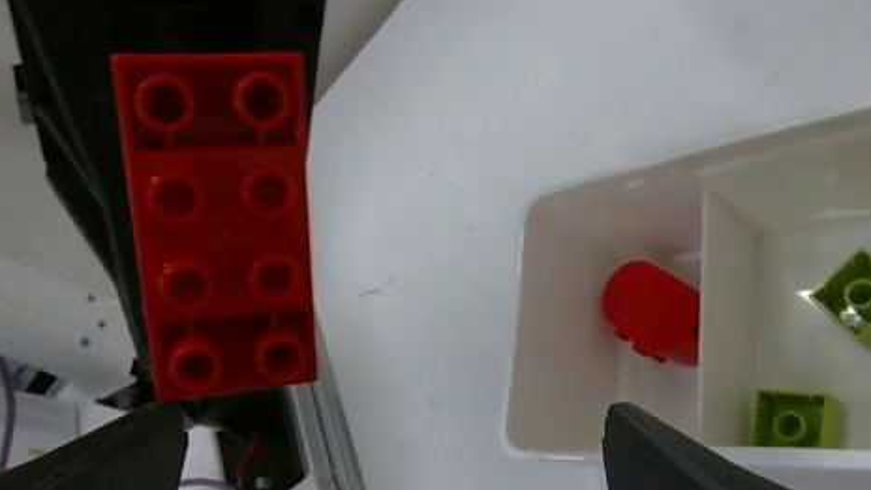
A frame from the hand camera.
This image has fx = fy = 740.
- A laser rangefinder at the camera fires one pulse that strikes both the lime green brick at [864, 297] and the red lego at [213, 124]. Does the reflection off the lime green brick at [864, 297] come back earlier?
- No.
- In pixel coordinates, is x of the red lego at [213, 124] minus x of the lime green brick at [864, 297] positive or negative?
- Negative.
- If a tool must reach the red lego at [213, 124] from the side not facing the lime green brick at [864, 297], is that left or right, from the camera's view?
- Left.
